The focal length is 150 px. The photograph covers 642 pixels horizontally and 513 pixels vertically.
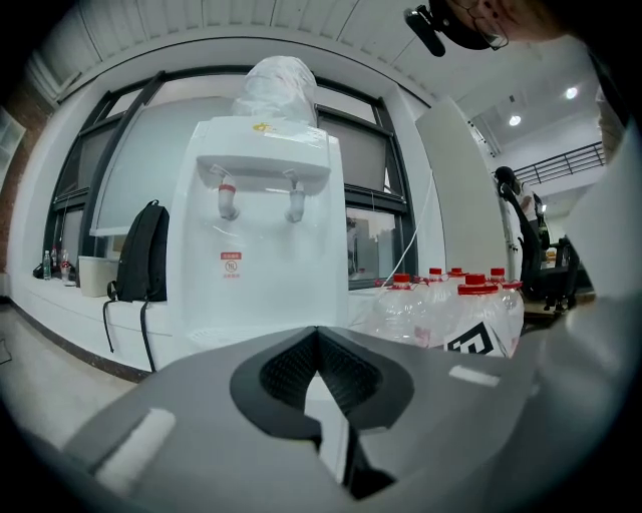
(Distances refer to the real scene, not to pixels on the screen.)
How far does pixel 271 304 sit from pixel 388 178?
1.595m

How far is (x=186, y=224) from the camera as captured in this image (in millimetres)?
188

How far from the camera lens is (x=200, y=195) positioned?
0.209m

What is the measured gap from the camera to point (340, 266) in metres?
0.260

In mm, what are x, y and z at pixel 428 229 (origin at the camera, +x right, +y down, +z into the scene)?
(884, -193, 1037)

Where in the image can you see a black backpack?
(146, 254)

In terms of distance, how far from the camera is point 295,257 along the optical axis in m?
0.266

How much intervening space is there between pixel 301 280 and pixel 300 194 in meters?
0.144

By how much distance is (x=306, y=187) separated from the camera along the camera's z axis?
11.03 inches

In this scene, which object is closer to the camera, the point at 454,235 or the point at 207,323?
the point at 207,323

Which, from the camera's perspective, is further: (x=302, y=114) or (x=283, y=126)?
(x=302, y=114)

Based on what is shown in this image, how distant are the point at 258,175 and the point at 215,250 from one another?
0.507 feet

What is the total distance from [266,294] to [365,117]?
209.5cm

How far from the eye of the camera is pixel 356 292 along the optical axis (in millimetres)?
927

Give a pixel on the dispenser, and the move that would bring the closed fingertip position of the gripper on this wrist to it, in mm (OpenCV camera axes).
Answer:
(262,262), offset (-102, -40, 138)

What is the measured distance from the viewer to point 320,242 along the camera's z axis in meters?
0.276

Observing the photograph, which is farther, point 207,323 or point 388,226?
point 388,226

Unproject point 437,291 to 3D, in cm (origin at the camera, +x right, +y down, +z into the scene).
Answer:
(47.8, 14.8, 50.0)

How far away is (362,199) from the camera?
41.49 inches
